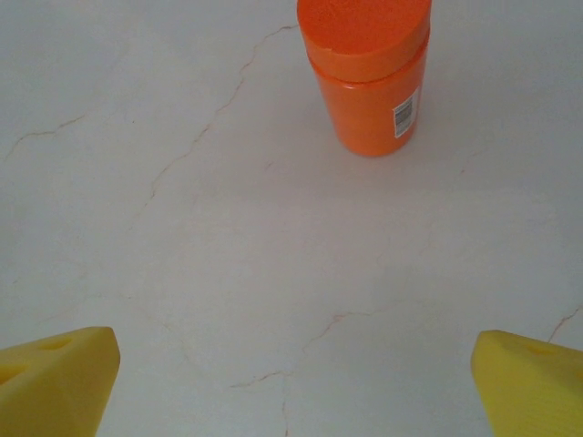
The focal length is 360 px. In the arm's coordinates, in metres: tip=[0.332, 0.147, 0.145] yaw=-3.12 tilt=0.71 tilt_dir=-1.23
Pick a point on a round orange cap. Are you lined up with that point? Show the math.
Round orange cap: pixel (359, 40)
Where the gripper would land if it went straight down: (350, 315)
Error right in the picture: about 0.019 m
Error up in the picture: about 0.104 m
Picture right, in the arm's axes = (cos(yaw), sin(yaw)) = (cos(-3.12), sin(-3.12)) = (-1.000, -0.022)
Picture up, in the arm's axes = (-sin(yaw), cos(yaw)) = (0.022, -1.000)
Move = error right * picture right + error up * picture up = 0.019 * (-1.000, -0.022) + 0.104 * (0.022, -1.000) = (-0.017, -0.104) m
Goal = tip + move = (0.332, 0.147) + (-0.017, -0.104) = (0.315, 0.043) m
Length of the move = sqrt((-0.017)^2 + (-0.104)^2) = 0.105 m
Lined up (within 0.02 m)? 0.105 >= 0.02, so no
